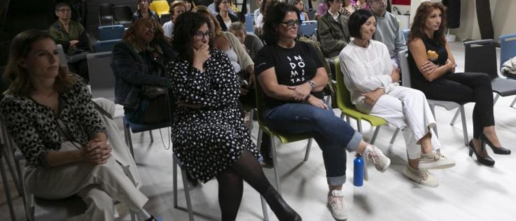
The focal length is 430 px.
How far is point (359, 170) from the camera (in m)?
2.547
